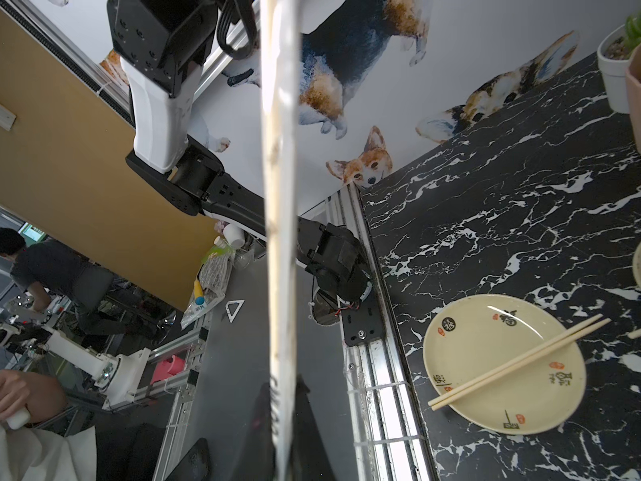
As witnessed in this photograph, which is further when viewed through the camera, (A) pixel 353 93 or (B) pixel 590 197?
(A) pixel 353 93

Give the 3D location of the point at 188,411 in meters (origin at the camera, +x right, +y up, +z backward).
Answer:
(-0.318, -0.381, -0.601)

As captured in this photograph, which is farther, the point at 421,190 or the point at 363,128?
the point at 363,128

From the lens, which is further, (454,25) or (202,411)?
(202,411)

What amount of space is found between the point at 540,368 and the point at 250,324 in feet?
1.738

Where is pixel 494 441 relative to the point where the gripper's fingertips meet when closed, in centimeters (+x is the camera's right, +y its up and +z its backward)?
(19.9, -15.2, -22.3)

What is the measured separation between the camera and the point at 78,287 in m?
1.901

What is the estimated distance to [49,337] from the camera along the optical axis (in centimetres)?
67.8

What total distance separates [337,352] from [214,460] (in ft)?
1.021

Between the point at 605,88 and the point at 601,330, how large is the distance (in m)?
0.378

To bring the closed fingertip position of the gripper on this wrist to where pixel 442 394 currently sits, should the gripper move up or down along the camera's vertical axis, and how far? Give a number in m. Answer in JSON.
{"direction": "down", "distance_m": 0.125}

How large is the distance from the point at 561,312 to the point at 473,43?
0.470 metres

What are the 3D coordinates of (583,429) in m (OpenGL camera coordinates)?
(0.249, -0.169, -0.292)

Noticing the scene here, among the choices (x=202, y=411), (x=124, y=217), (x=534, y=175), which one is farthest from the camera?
(x=124, y=217)

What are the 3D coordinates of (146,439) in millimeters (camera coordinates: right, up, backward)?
(-475, -509, -671)

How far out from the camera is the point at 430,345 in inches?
15.45

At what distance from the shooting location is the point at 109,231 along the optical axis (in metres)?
0.925

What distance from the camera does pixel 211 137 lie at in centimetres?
62.0

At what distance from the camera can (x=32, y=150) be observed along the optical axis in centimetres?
70.1

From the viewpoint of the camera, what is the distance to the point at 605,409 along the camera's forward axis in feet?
0.964

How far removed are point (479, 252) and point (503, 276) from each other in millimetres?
50

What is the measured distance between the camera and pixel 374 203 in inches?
25.55

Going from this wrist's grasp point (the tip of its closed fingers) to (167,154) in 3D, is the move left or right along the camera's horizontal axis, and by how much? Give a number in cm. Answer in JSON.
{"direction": "left", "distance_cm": 16.8}

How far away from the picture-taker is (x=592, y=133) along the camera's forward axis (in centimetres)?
45.9

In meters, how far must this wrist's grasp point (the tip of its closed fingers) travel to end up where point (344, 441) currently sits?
0.371

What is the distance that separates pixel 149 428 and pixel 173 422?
0.561 feet

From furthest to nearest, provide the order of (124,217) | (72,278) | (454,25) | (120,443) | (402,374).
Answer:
(72,278), (124,217), (120,443), (454,25), (402,374)
